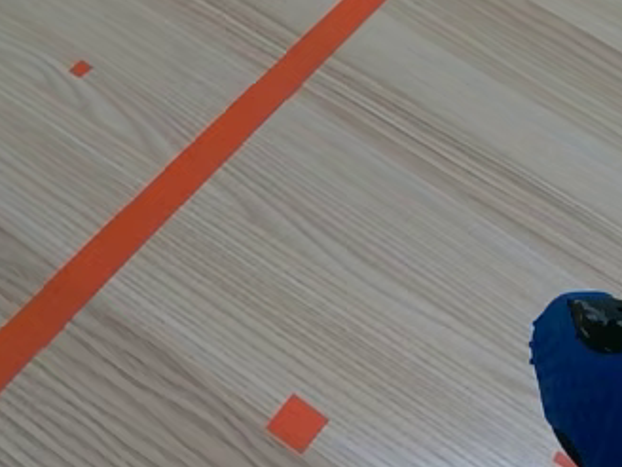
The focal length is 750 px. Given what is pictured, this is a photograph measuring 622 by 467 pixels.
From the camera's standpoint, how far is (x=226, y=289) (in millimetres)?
334

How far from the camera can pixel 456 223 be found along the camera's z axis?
37.7 cm

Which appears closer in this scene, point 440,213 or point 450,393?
point 450,393

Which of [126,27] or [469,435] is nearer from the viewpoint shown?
[469,435]

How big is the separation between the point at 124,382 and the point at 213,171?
4.57 inches

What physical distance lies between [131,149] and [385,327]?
0.151 meters

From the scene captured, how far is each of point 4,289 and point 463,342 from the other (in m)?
0.205

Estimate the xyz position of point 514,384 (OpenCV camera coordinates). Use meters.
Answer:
(0.092, 0.068, 0.333)

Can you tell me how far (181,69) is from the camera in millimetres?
400

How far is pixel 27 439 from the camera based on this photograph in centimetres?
28.4

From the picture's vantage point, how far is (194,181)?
363 millimetres

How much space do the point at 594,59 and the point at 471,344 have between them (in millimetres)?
220

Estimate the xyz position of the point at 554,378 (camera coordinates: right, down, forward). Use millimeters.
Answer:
(35, 21, 107)

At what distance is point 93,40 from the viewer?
0.401m

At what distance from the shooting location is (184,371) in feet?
1.018

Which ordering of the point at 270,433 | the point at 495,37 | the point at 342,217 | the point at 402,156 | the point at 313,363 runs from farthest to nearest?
the point at 495,37 → the point at 402,156 → the point at 342,217 → the point at 313,363 → the point at 270,433

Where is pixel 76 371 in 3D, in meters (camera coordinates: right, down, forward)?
(-0.097, 0.057, 0.302)

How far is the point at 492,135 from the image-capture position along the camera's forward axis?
413 millimetres

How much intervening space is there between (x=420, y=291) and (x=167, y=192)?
0.129 metres

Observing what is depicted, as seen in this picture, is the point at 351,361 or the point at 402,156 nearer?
the point at 351,361

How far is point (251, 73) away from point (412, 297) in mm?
152

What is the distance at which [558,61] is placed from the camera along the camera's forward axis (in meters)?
0.454

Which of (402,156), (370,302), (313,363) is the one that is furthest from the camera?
(402,156)
